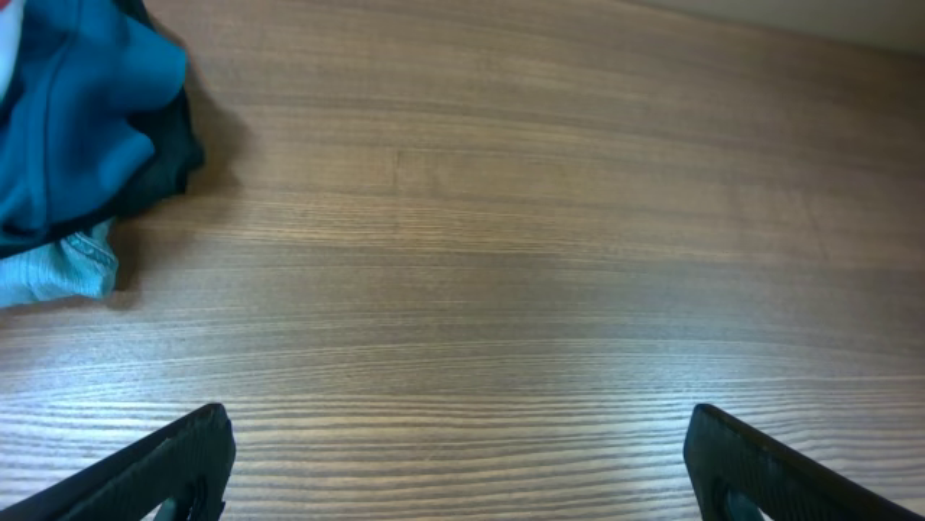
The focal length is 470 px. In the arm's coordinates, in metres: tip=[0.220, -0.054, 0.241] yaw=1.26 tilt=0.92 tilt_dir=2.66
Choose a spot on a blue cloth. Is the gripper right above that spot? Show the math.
Blue cloth: at (68, 268)
Where the gripper would land: (374, 468)
Gap right in the image: about -0.203 m
Gap up in the image: about 0.110 m
Image right, in the arm's axes = (cos(yaw), sin(yaw)) = (cos(1.26), sin(1.26)) = (0.306, 0.952)
Image up, in the arm's axes = (-sin(yaw), cos(yaw)) = (-0.952, 0.306)
Move = gap right * image right + gap up * image up = -0.203 * (0.306, 0.952) + 0.110 * (-0.952, 0.306) = (-0.167, -0.160) m
Goal = tip + move = (0.220, -0.054) + (-0.167, -0.160) = (0.053, -0.214) m
Distance to move = sqrt((-0.167)^2 + (-0.160)^2) = 0.231 m
Lined up (within 0.02 m)? 0.231 >= 0.02, so no
